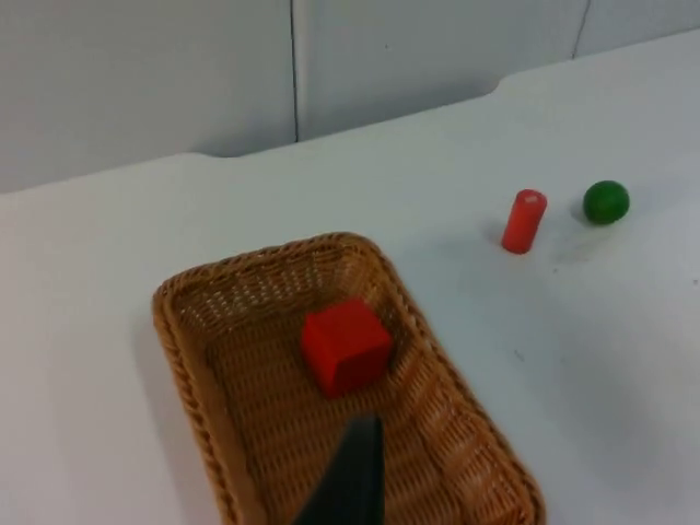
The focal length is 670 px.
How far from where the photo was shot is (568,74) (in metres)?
0.89

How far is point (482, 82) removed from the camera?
2.877 ft

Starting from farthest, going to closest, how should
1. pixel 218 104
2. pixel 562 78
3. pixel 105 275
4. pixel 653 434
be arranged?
pixel 562 78 → pixel 218 104 → pixel 105 275 → pixel 653 434

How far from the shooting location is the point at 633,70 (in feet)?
2.96

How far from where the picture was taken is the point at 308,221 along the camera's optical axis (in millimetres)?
673

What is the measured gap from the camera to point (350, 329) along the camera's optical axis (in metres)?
0.50

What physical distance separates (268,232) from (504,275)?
0.23 meters

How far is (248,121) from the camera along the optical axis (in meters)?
0.75

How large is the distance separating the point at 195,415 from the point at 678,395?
1.258ft

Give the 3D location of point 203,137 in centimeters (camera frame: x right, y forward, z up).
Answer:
(-16.5, 74.2, 15.1)

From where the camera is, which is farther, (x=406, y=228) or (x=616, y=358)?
(x=406, y=228)

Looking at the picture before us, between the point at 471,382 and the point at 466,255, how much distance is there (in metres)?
0.15

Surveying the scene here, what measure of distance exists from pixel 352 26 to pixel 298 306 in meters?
0.33

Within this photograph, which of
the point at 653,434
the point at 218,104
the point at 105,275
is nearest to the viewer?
the point at 653,434

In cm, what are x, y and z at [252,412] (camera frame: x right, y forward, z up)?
(-7.7, 50.4, -10.4)

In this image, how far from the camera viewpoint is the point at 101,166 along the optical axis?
2.337ft

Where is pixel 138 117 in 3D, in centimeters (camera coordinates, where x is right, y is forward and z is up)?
(-22.1, 69.1, 16.1)

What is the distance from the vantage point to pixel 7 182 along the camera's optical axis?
0.68 m

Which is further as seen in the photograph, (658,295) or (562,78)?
(562,78)

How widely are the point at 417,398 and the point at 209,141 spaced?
1.320 feet

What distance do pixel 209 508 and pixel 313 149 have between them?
16.56 inches

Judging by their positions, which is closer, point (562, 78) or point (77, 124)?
point (77, 124)

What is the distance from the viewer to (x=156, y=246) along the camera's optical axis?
640 mm
